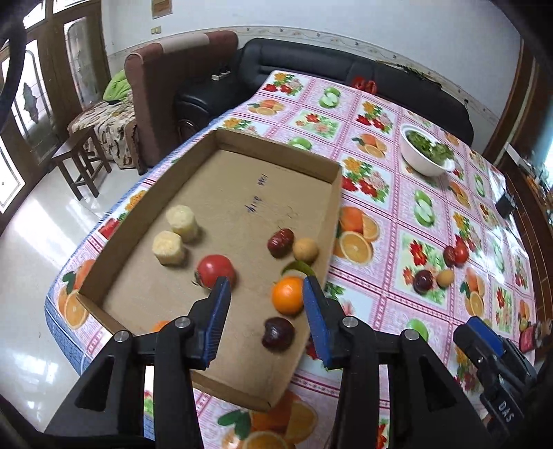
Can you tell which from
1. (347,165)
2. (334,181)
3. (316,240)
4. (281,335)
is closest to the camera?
(281,335)

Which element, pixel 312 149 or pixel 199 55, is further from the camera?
pixel 199 55

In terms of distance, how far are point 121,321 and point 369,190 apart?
37.3 cm

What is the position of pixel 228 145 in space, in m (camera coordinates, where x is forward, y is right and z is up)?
(0.318, -0.059, 0.129)

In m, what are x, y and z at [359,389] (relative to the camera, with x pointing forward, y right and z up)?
(0.043, 0.027, -0.047)

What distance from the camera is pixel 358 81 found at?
101.4 cm

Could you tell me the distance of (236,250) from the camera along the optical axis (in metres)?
0.223

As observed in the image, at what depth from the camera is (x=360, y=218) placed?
10.64 inches

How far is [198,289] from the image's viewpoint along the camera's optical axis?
194mm

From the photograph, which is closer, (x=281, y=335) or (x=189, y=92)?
(x=281, y=335)

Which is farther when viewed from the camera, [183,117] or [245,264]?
[183,117]

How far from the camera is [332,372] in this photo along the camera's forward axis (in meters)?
0.158

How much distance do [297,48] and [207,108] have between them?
800 mm

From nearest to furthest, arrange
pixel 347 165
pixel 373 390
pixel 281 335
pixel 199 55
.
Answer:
pixel 373 390 < pixel 281 335 < pixel 347 165 < pixel 199 55

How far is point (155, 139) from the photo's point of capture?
1172 millimetres

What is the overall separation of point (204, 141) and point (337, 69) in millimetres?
1331

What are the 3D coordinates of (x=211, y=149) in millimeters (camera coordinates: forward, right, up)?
(314, -86, 121)

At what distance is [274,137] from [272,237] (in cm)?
22.7

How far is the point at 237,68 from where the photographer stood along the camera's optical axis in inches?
50.14

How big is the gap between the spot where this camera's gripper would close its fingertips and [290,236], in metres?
0.094

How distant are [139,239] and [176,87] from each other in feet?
4.246

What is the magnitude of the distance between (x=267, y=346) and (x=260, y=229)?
0.128m

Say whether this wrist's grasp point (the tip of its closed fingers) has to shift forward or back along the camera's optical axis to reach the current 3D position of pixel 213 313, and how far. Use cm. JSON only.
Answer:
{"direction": "back", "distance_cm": 4.6}

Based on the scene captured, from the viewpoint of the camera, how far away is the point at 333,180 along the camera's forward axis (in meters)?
0.296

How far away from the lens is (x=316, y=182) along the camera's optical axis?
0.299m

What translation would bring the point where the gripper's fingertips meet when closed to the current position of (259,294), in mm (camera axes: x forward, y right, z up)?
(66, -6, -30)

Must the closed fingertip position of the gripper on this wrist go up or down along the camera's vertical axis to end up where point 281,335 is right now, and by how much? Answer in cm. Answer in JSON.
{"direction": "down", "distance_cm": 5.4}
